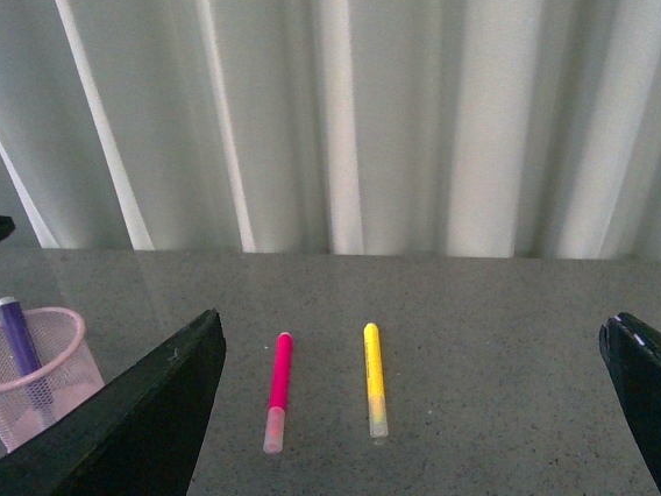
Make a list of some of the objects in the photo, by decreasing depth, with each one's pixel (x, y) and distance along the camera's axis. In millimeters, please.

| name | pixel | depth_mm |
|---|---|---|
| yellow marker | [375, 388] | 436 |
| pink marker | [272, 444] | 392 |

